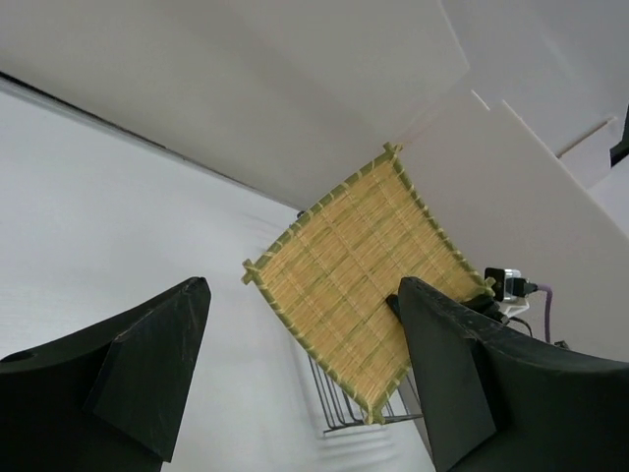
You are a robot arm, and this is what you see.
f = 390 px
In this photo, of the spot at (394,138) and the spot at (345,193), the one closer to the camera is the spot at (345,193).
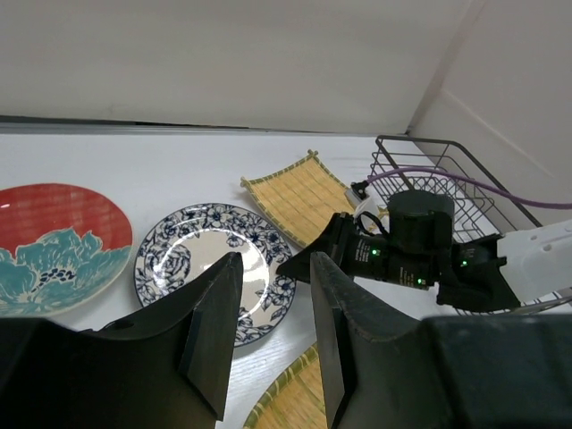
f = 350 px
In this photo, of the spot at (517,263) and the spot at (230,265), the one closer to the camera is the spot at (230,265).
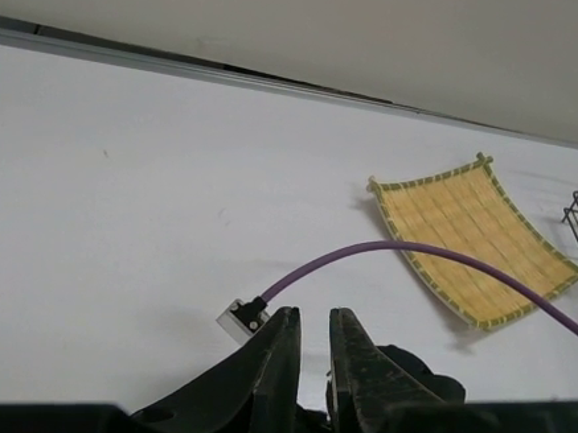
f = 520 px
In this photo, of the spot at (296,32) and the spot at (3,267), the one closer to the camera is the spot at (3,267).
